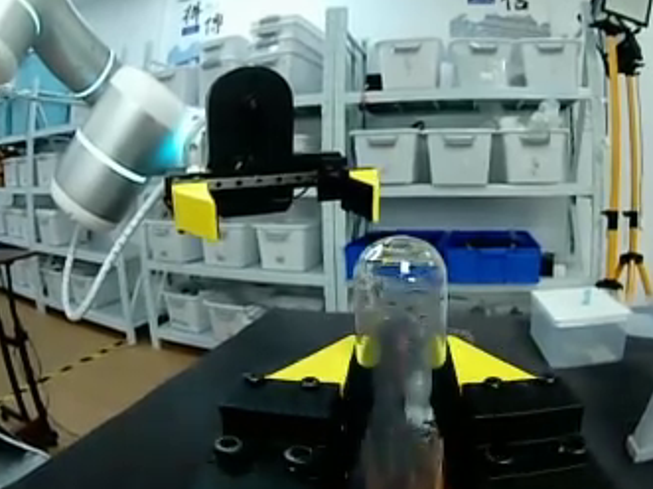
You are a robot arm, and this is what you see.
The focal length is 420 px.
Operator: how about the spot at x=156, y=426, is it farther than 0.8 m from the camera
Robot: No.
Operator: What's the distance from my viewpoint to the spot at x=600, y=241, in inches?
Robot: 59.1 in.
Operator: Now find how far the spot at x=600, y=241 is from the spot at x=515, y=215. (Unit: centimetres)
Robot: 63.3 cm.
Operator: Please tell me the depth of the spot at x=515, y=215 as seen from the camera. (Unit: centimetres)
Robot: 209.9 cm.
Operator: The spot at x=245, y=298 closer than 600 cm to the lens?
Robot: Yes.
